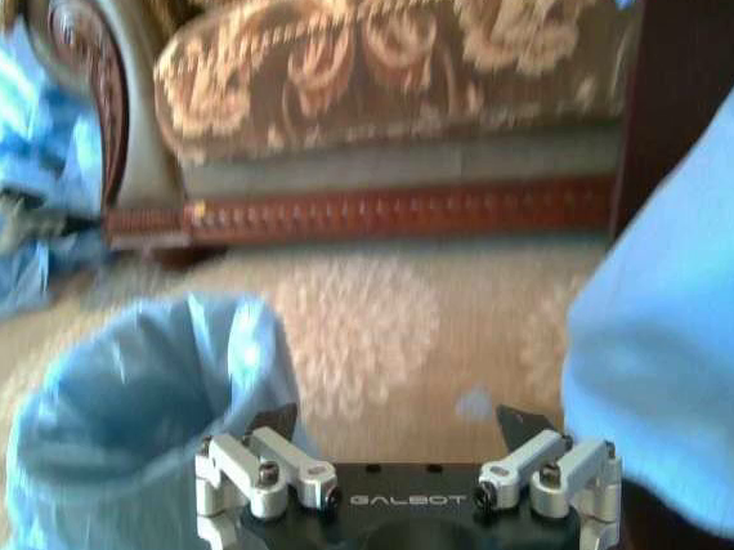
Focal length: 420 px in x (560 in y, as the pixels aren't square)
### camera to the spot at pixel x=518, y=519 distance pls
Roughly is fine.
Roughly 4 in from the viewpoint.

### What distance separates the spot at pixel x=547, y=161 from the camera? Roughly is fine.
Roughly 33 in from the viewpoint.

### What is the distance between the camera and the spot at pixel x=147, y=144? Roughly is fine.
Roughly 39 in.

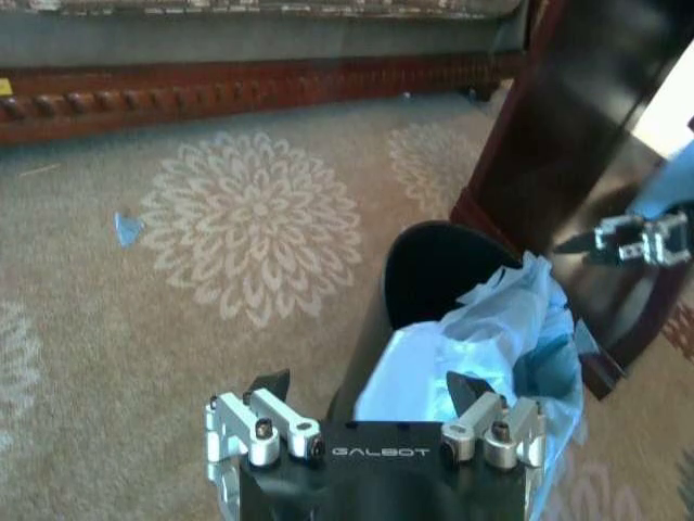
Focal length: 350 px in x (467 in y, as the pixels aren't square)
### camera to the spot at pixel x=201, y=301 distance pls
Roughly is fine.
Roughly 23 in from the viewpoint.

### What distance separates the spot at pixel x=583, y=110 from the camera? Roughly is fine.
Roughly 26 in from the viewpoint.

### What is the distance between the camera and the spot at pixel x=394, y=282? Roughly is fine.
Roughly 17 in.

